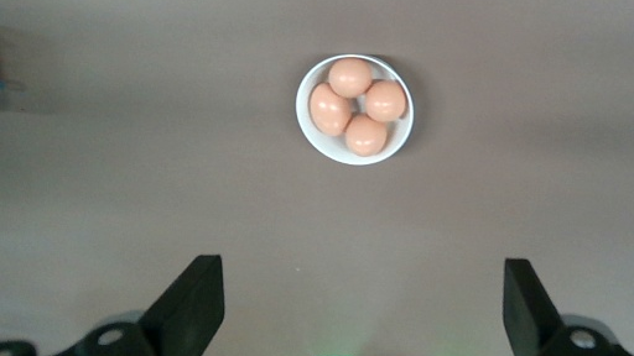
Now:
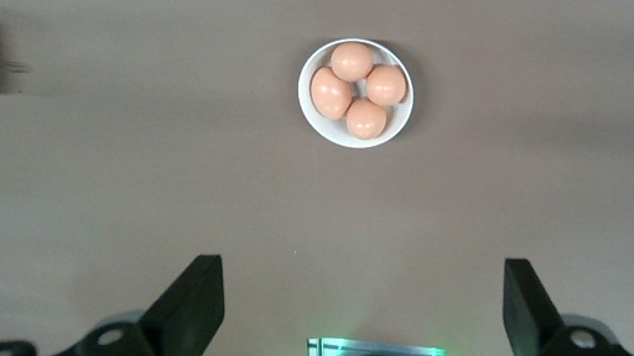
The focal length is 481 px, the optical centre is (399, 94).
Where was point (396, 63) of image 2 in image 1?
[395, 79]
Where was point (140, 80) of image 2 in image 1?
[140, 98]
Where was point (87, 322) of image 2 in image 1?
hidden
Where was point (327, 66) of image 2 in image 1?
[325, 82]
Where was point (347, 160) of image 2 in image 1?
[347, 177]
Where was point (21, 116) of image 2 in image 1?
[24, 134]
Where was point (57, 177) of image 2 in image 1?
[60, 194]
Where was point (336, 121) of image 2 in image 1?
[335, 138]
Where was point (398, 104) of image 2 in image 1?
[398, 119]
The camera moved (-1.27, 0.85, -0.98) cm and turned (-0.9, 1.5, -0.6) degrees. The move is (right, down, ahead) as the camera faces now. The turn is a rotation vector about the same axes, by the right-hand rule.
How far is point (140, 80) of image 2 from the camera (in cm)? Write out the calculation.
Same point in image 1: (140, 98)
Lens distortion: small
With the camera's turn undone = (140, 98) rotated by (0.9, -1.5, 0.6) degrees = (124, 88)
Shift in x = 124 - 140 = -16 px
Pixels from centre = 124 - 399 = -275 px
Depth = (focal length × move right - pixels from centre × move ahead) / shift = (481 × (-1.27) - (-275) × (-0.98)) / (-16) = (-610.87 - 269.5) / (-16) = -880.37 / (-16) = 55.0 cm
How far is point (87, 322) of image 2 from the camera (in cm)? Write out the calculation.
Same point in image 1: hidden, so can't triangulate
Depth ≈ 69.9 cm
